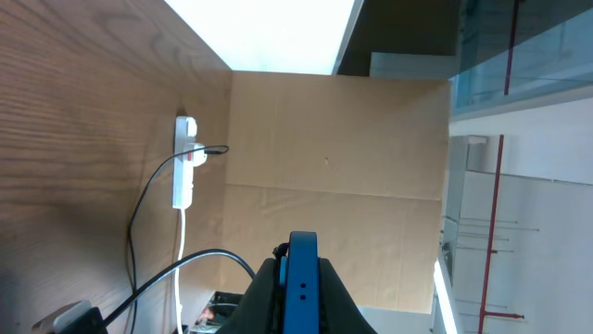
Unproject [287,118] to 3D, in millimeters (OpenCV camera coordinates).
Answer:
(-40, -173, 1067)

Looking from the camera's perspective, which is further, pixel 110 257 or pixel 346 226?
pixel 346 226

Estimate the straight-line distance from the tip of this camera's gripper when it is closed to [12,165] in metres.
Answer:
0.35

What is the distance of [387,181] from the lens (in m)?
1.04

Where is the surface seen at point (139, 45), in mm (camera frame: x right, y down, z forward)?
(-266, -202, 498)

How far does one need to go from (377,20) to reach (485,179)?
8.649 ft

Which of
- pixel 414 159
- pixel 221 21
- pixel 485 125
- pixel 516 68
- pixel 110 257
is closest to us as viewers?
pixel 110 257

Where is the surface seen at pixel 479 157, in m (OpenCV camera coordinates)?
(1.843, -0.102, 3.051)

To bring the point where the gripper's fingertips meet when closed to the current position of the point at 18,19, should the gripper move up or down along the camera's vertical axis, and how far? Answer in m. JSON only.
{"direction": "up", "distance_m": 0.177}

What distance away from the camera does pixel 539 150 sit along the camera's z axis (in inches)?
107.30

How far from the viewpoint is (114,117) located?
44.7 cm

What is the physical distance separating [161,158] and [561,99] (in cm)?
152.6

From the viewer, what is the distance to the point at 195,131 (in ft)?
2.25

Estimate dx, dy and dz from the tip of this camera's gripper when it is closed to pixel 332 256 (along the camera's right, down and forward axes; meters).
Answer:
(0.119, 0.284, 0.976)

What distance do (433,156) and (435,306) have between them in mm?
3219

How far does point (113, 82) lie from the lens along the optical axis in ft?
1.44

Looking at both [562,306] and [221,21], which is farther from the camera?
[562,306]

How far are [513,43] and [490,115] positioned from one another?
4.757ft

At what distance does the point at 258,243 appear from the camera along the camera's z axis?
3.591ft

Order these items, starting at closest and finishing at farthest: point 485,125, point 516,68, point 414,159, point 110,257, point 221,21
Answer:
1. point 110,257
2. point 221,21
3. point 414,159
4. point 485,125
5. point 516,68

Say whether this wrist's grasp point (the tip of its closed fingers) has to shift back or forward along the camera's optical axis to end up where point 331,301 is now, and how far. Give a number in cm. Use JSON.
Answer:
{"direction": "back", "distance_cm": 2.9}

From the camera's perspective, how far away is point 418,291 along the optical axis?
1.05 m

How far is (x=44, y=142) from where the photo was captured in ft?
1.08

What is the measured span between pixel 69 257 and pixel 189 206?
1.306ft

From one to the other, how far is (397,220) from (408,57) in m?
0.57

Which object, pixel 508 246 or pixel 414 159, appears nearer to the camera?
pixel 414 159

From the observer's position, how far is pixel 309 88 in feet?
3.46
